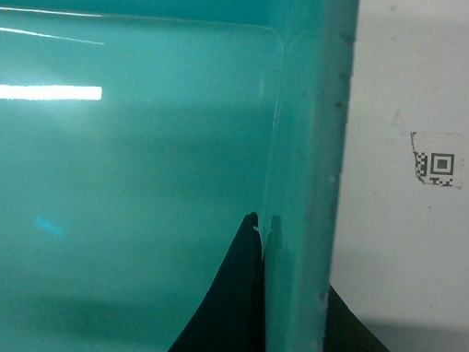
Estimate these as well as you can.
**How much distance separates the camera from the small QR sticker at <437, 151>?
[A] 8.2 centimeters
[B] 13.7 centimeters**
B

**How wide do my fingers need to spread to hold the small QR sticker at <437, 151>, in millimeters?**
17 millimeters

